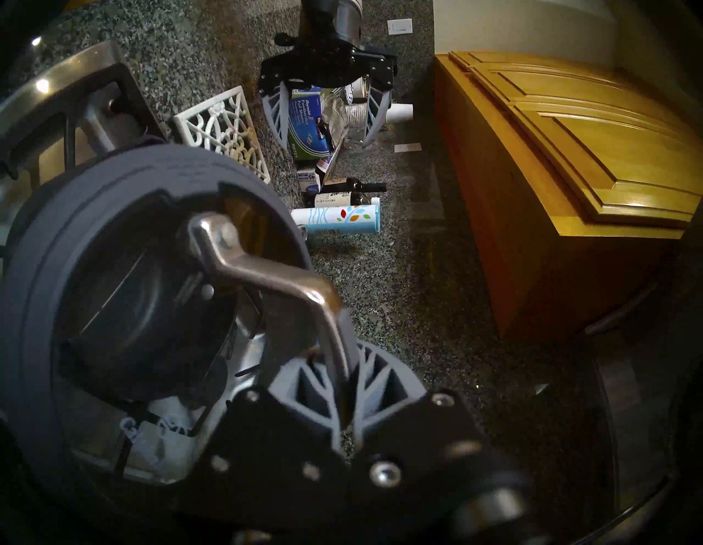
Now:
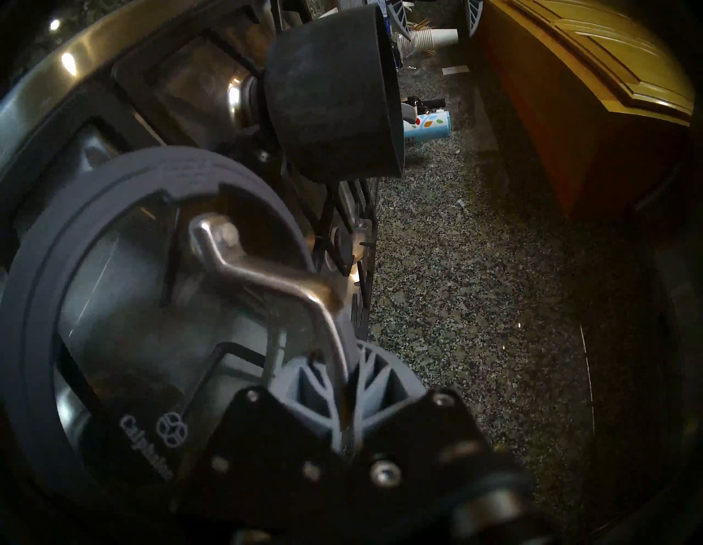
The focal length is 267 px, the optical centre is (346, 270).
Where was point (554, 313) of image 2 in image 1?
hidden
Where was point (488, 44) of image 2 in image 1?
[445, 121]
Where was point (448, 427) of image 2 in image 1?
on the gripper
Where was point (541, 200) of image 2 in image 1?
[474, 312]
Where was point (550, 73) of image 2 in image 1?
[497, 168]
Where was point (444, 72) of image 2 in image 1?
[396, 149]
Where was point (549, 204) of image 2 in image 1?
[482, 318]
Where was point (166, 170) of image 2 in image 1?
on the gripper
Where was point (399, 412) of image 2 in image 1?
on the gripper
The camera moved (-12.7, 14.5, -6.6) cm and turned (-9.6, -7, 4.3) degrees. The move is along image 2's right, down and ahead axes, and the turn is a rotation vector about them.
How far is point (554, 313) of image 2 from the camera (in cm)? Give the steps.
In image 1: hidden, so can't triangulate
Depth ~ 45.8 cm
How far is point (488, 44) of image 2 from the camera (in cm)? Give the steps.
In image 1: (445, 121)
Lens distortion: too large to triangulate
Depth ~ 92.9 cm
